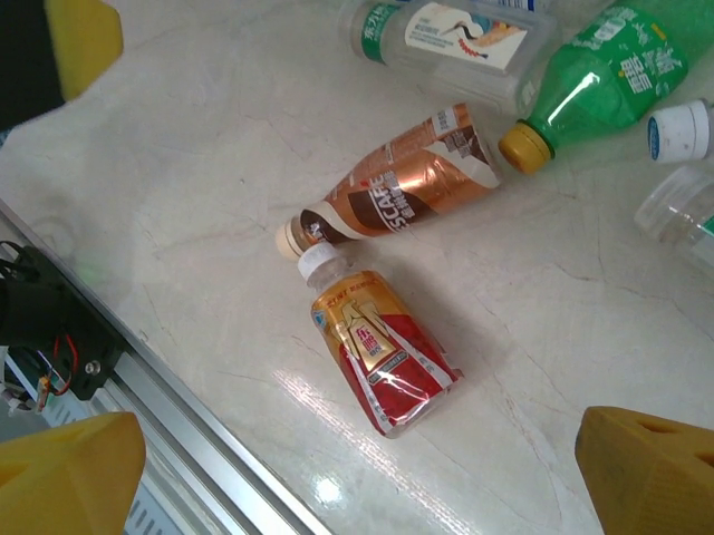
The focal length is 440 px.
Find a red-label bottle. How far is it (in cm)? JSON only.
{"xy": [379, 351], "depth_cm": 25.3}
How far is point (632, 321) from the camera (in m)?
0.26
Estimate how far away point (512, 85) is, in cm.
25.6
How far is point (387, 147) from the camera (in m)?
0.28
